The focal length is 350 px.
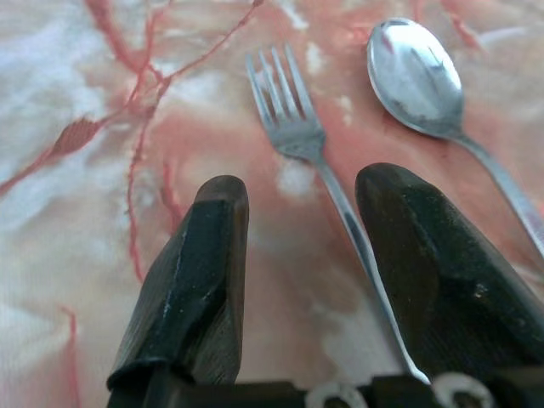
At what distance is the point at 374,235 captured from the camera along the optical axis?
0.337 feet

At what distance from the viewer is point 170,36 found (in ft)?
0.586

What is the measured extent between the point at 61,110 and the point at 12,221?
5.6 centimetres

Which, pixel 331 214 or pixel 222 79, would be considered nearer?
pixel 331 214

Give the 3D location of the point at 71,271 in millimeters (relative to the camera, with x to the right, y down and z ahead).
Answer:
(-68, 24, 115)

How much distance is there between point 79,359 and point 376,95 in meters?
0.152

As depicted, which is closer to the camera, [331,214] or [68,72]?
[331,214]

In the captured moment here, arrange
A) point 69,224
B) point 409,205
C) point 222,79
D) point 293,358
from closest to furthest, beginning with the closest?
1. point 409,205
2. point 293,358
3. point 69,224
4. point 222,79

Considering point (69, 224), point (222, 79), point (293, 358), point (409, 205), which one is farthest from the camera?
point (222, 79)

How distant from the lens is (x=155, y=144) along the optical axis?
0.142 metres

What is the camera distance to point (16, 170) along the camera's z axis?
136 millimetres

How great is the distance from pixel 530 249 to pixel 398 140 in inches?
2.41

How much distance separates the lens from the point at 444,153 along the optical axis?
5.44 inches

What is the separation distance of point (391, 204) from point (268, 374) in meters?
0.060

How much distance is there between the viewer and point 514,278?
63 mm

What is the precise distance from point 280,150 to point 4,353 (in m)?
0.113

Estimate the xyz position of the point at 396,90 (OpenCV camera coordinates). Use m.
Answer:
(0.051, -0.045, 0.139)

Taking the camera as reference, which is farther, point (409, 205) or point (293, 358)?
point (293, 358)

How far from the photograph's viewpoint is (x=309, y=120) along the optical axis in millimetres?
146

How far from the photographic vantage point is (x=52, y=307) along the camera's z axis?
109 millimetres

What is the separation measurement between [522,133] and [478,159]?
0.088 feet

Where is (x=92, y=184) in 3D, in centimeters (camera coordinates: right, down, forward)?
(-7.0, -0.6, 13.3)

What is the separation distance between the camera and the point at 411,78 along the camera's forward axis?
0.136 metres
